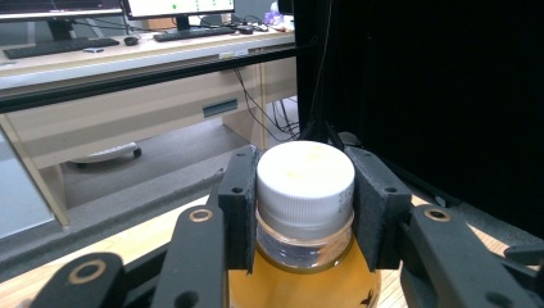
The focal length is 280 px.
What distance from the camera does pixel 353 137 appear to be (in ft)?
5.548

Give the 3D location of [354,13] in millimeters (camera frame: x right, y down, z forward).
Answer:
(407, -694, 1367)

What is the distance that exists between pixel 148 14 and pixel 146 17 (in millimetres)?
16

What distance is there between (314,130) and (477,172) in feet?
2.632

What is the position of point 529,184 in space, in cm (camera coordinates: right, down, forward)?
(93.2, 10.9, 100.3)

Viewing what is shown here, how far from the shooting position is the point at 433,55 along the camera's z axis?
1.158 meters

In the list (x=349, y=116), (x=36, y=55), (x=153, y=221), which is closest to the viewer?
(x=153, y=221)

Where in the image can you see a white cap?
(306, 176)

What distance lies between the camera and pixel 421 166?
4.475ft

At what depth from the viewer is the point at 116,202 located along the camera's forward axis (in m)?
1.481

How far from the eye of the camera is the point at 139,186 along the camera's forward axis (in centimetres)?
159.1

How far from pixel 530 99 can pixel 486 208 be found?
474mm

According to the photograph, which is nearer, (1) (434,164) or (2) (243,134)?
(1) (434,164)

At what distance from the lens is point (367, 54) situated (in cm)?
143.7

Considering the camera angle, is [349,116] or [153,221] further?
[349,116]

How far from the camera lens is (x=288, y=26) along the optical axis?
1.767m

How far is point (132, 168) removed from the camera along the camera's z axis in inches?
68.83

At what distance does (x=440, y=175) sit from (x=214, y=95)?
1209 mm
